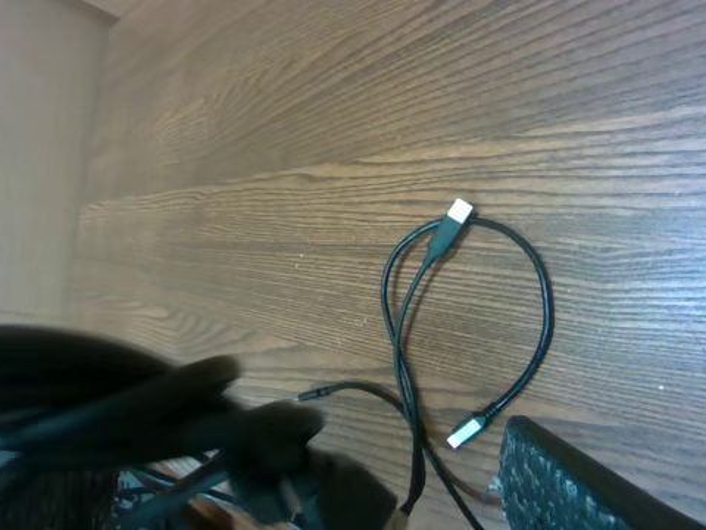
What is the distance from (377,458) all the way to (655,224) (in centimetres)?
23.4

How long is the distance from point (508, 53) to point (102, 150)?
0.804 meters

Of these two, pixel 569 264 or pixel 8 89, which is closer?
pixel 569 264

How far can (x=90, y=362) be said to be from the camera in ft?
0.304

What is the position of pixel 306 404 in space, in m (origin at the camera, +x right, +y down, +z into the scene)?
(-0.040, 0.120, 0.410)

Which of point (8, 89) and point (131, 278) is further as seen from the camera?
point (8, 89)

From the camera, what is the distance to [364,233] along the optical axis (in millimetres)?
389

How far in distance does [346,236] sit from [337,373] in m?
0.113

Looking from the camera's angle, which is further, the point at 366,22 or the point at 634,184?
the point at 366,22

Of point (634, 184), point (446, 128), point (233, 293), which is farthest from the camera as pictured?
point (233, 293)

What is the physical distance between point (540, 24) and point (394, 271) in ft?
0.616

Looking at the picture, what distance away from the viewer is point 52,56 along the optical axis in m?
0.848

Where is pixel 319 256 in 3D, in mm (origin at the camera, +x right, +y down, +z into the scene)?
(-30, -7, 421)

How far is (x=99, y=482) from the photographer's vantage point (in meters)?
0.078

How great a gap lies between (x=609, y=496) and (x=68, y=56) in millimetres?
1081

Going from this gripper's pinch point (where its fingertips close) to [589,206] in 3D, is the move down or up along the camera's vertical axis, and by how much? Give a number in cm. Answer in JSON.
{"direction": "up", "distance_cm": 6.7}

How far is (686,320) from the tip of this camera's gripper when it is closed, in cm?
22.1

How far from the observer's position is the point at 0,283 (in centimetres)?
80.8

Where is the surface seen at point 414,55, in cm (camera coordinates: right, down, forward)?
(4.7, -16.4, 37.7)

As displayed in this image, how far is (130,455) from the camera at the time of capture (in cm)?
9.0

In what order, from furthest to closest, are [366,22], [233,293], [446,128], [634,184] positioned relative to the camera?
[233,293]
[366,22]
[446,128]
[634,184]

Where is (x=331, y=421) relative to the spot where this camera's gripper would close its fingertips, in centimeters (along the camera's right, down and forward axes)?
(-1.0, 9.3, 29.3)

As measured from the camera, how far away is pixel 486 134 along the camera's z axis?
32.5 centimetres

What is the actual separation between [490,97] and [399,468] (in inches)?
10.32

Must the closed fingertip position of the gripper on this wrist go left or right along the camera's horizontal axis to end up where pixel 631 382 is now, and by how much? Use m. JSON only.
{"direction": "right", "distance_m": 0.148}

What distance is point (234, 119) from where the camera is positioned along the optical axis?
551 mm

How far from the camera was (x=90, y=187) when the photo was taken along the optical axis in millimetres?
886
